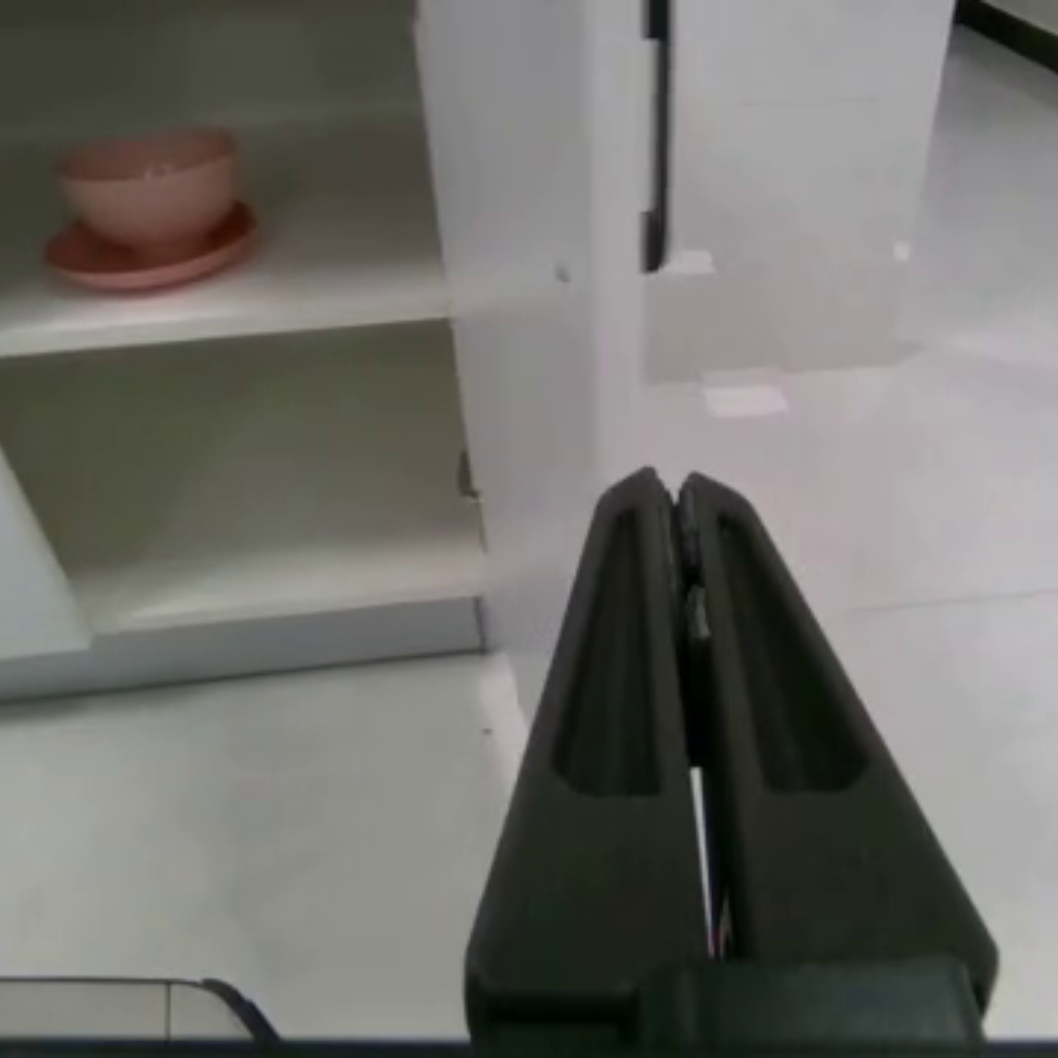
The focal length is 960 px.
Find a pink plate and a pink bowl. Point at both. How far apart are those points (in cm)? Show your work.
Pink plate: at (86, 260), depth ≈ 76.2 cm
Pink bowl: at (151, 186), depth ≈ 73.4 cm
Gap in the image plane ≈ 8.1 cm
Depth gap = 76.2 - 73.4 = 2.8 cm
Straight-line distance = sqrt(gap in the image plane^2 + depth gap^2) = sqrt(8.1^2 + 2.8^2) = 8.6 cm
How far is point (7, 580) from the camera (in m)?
0.818
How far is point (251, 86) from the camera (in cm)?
103.5
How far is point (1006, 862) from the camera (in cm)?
81.6
